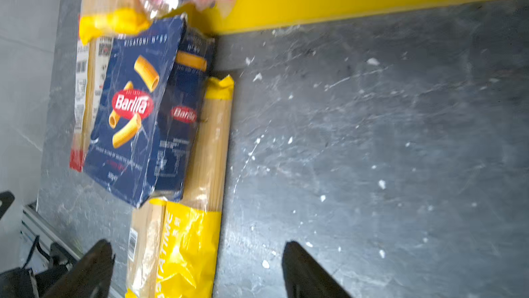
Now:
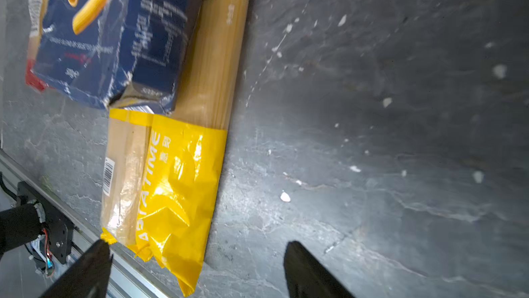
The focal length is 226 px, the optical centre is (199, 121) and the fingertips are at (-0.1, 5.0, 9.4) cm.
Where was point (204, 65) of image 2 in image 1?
[202, 165]
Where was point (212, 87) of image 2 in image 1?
[208, 182]
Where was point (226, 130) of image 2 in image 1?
[220, 211]
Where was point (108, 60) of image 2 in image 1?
[139, 175]
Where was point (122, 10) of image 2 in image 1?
[148, 145]
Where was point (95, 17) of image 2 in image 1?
[129, 140]
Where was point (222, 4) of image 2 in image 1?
[212, 126]
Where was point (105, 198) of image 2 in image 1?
[130, 263]
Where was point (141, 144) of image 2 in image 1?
[158, 220]
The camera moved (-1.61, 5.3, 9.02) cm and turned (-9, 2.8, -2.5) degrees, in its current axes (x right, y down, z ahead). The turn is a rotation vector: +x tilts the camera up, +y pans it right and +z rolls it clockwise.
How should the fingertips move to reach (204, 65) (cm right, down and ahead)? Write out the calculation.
In image 1: (202, 165)
Lens distortion: small, but non-square pixels can throw off triangulation
Depth ≈ 19.6 cm
Right of the camera ≈ 0.4 cm
Down from the camera ≈ -4.5 cm
From the fingertips = (right, down, depth) - fingertips = (0.4, -4.5, 19.6) - (-0.1, 5.0, 9.4) = (0.5, -9.5, 10.2) cm
Between the fingers? no
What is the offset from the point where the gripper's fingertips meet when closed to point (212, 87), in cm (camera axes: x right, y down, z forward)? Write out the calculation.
In image 1: (208, 182)
Lens distortion: small, but non-square pixels can throw off triangulation
Depth ≈ 19.4 cm
Right of the camera ≈ 1.1 cm
Down from the camera ≈ -2.7 cm
From the fingertips = (right, down, depth) - fingertips = (1.1, -2.7, 19.4) - (-0.1, 5.0, 9.4) = (1.2, -7.7, 10.0) cm
Between the fingers? no
